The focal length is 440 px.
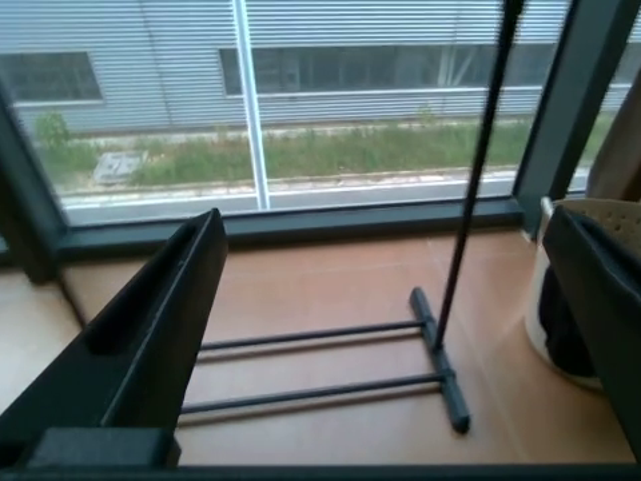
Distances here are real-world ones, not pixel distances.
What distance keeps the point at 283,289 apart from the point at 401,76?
2.029ft

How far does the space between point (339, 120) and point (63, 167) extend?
0.726 meters

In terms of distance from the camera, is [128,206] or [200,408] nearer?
[200,408]

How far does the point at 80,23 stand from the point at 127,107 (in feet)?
0.642

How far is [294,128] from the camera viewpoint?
46.11 inches

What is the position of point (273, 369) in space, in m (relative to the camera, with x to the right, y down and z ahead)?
(-0.098, 0.269, 0.915)

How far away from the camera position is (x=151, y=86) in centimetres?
106.6

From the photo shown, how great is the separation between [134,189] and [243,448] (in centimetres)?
75.8

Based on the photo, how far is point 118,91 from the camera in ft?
3.508

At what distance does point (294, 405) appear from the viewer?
860 mm

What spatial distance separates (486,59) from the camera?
43.69 inches

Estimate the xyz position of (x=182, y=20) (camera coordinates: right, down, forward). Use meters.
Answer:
(-0.300, -0.480, 0.971)

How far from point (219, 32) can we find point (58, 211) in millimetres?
639

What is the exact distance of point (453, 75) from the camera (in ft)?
3.668

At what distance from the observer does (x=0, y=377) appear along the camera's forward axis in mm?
928

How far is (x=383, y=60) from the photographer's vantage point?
1072 mm

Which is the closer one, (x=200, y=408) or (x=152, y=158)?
(x=200, y=408)

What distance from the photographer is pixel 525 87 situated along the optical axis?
44.70 inches

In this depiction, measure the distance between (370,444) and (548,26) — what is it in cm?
105.4

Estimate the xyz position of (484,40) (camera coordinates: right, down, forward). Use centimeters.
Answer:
(41.1, -50.3, 105.9)
